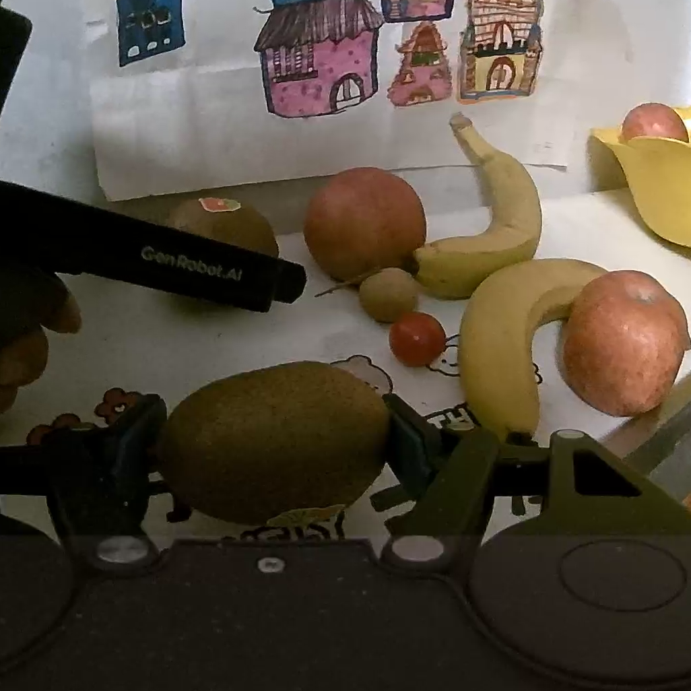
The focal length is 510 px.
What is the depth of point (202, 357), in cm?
23.5
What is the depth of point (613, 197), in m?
0.383
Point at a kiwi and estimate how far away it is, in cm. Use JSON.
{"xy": [274, 442], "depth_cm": 10.7}
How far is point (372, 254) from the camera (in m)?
0.254
